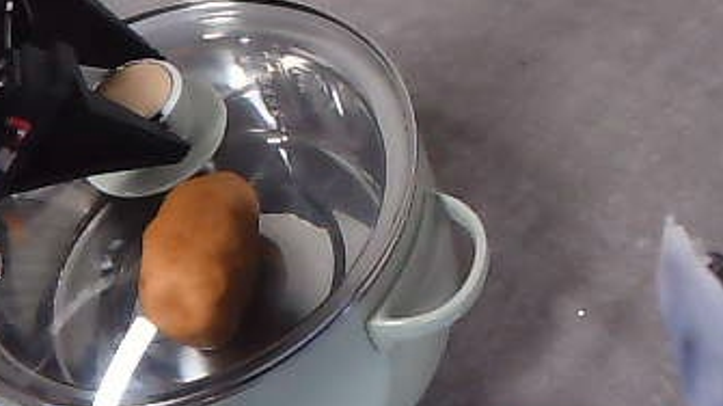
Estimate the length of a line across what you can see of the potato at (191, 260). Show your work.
Physical span ≈ 6.0 cm
Endpoints: (141, 260), (262, 260)
Span in the image = 262 - 141 = 121 px
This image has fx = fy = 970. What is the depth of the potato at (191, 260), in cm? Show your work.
Distance = focal length × physical span / span in the image = 970 × 6.0 / 121 = 48.1 cm
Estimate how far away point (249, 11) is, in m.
0.528
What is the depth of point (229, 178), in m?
0.507
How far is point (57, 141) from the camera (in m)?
0.395
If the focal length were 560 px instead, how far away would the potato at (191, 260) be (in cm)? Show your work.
Distance = focal length × physical span / span in the image = 560 × 6.0 / 121 = 27.8 cm
